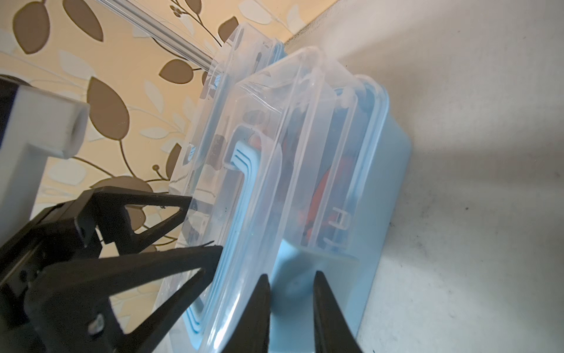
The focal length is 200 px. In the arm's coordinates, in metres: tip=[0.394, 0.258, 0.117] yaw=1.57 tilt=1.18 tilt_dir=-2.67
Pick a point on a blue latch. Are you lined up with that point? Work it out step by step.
Blue latch: at (320, 262)
Going straight down, the gripper lands at: (285, 287)
Gap right in the picture ~ 0.014 m
Gap up in the picture ~ 0.010 m
Picture right, in the arm's axes = (cos(yaw), sin(yaw)) = (cos(1.57), sin(1.57)) = (0.001, 1.000)
Picture up, in the arm's axes = (-sin(yaw), cos(yaw)) = (-1.000, 0.001)
Move = gap right * picture right + gap up * picture up = 0.014 * (0.001, 1.000) + 0.010 * (-1.000, 0.001) = (-0.010, 0.014) m
Goal = tip + move = (0.394, 0.258) + (-0.010, 0.014) = (0.384, 0.272) m
Distance to move = sqrt((-0.010)**2 + 0.014**2) = 0.017 m
Lined up (within 0.02 m)? 0.017 < 0.02, so yes
